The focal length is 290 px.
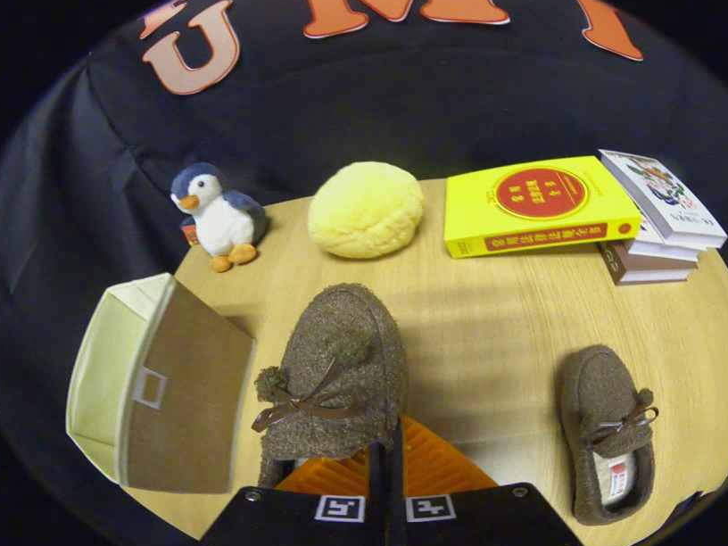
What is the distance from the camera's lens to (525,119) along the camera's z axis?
1.346 feet

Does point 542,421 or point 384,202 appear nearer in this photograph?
point 542,421

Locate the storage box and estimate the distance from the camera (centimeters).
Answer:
(165,385), 21.6 centimeters

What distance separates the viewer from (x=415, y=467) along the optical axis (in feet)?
0.267

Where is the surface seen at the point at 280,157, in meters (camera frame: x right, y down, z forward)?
(-0.205, -0.322, 0.641)

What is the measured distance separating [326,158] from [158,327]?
53.3 centimetres

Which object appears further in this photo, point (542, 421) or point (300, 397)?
point (542, 421)

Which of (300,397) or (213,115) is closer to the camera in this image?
(300,397)

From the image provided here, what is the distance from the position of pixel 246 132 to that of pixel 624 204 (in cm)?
74.4

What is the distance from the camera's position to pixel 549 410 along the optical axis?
217 mm

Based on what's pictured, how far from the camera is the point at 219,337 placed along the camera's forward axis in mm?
311

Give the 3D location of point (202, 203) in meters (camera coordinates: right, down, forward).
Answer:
(-0.271, -0.138, 0.429)

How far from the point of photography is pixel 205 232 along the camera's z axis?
46.5cm

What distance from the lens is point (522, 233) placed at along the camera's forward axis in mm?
312

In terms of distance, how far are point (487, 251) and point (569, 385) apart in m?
0.215

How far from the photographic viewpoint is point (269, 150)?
626mm

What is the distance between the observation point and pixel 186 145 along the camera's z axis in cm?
65.8

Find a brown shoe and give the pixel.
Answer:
[337,372]

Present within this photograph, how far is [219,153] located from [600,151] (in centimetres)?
86.9
